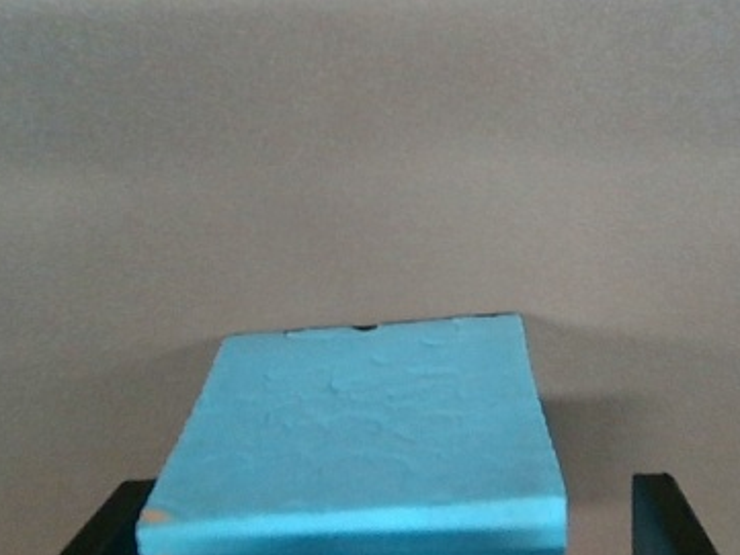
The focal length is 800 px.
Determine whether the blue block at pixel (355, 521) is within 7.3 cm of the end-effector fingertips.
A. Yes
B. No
A
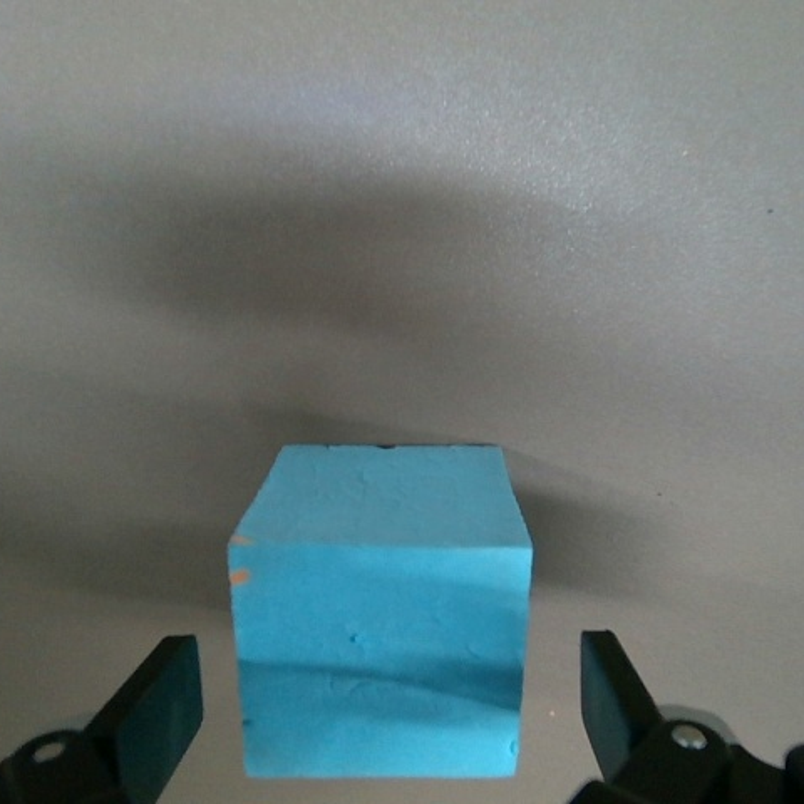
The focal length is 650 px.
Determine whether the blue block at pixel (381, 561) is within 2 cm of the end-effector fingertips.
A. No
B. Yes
A
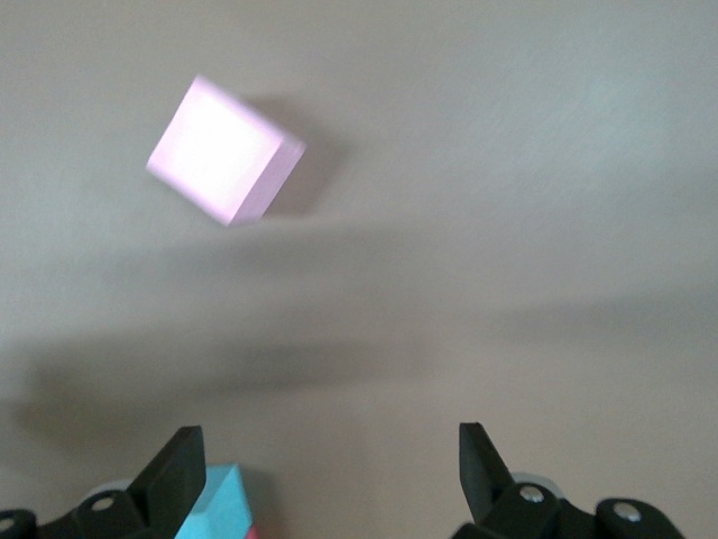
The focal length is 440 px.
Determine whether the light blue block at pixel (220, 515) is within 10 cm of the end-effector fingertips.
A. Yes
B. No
B
